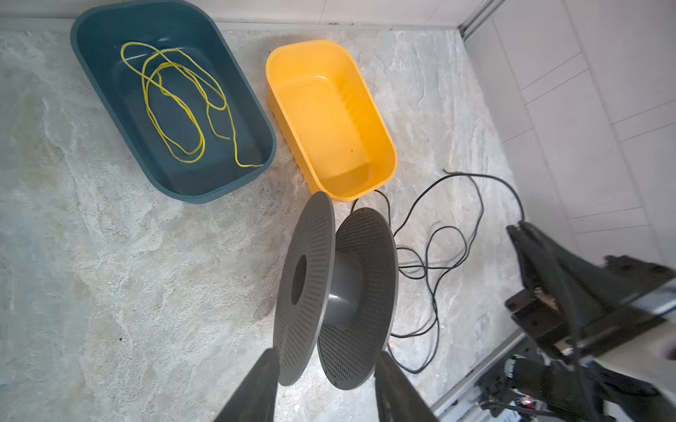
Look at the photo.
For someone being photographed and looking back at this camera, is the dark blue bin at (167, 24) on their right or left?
right
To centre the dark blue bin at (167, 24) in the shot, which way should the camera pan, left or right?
left
